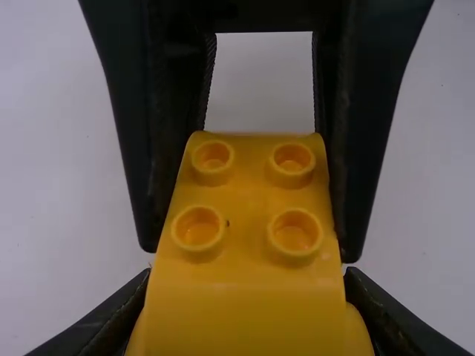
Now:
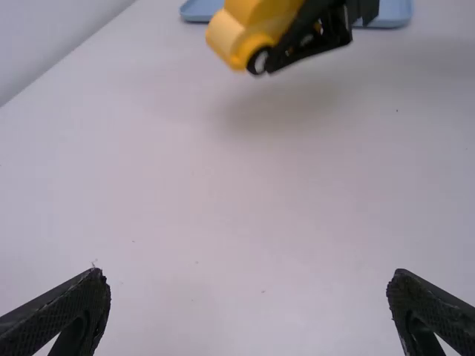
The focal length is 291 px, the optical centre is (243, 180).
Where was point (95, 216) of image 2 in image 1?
out of view
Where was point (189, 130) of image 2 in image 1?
out of view
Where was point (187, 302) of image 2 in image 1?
out of view
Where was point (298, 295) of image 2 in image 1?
out of view
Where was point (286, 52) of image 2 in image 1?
moved
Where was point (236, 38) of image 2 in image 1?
moved
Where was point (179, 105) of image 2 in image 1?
out of view
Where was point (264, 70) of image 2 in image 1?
moved
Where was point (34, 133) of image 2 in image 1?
out of view
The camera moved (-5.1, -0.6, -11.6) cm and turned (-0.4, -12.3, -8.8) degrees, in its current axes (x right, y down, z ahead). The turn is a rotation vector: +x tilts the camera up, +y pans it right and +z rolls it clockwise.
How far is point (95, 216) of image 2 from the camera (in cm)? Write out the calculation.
Same point in image 1: out of view, so can't triangulate
Depth ~ 25.6 cm
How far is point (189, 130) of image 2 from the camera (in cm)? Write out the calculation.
Same point in image 1: out of view, so can't triangulate
Depth ~ 31.8 cm
